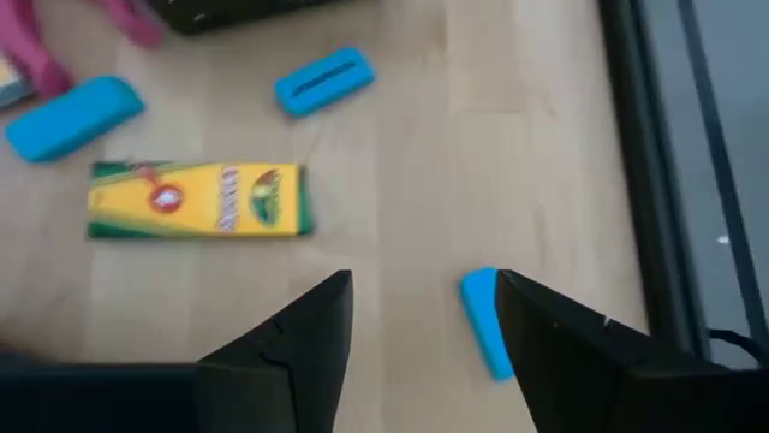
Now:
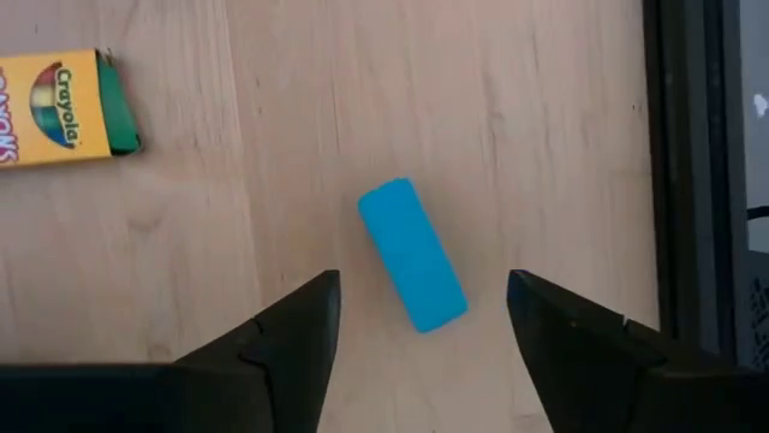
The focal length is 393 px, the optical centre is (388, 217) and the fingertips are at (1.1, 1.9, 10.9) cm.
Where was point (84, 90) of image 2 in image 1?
[288, 189]
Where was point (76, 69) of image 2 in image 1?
[285, 175]
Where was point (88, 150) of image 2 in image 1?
[280, 229]
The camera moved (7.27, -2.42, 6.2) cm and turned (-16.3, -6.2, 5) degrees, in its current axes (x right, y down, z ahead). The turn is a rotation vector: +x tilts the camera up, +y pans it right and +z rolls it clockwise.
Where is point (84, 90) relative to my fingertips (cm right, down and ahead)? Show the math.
Match in image 1: (288, 189)
Lens distortion: small
With the camera's turn undone = (288, 189) rotated by (16.3, 6.2, -5) degrees = (321, 81)
Parallax in x = 321 - 84 = 237 px
Pixels from centre = 321 - 388 = -67 px
Depth = (focal length · move right - pixels from centre · move ahead) / parallax = (393 · 7.27 - (-67) · 6.2) / 237 = (2857.11 - (-415.4)) / 237 = 3272.51 / 237 = 13.8 cm
Right of the camera ≈ -10.9 cm
Down from the camera ≈ -4.5 cm
From the fingertips = (right, down, depth) - fingertips = (-10.9, -4.5, 13.8) - (1.1, 1.9, 10.9) = (-12.0, -6.4, 2.9) cm
If I closed now, would that point be between the fingertips? no
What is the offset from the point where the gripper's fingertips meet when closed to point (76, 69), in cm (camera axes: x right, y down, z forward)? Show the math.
Match in image 1: (285, 175)
Lens distortion: small
With the camera's turn undone = (285, 175) rotated by (16.3, 6.2, -5) degrees = (316, 66)
Parallax in x = 316 - 76 = 240 px
Pixels from centre = 316 - 388 = -72 px
Depth = (focal length · move right - pixels from centre · move ahead) / parallax = (393 · 7.27 - (-72) · 6.2) / 240 = (2857.11 - (-446.4)) / 240 = 3303.51 / 240 = 13.8 cm
Right of the camera ≈ -11.2 cm
Down from the camera ≈ -5.3 cm
From the fingertips = (right, down, depth) - fingertips = (-11.2, -5.3, 13.8) - (1.1, 1.9, 10.9) = (-12.3, -7.2, 2.9) cm
If I closed now, would that point be between the fingertips? no
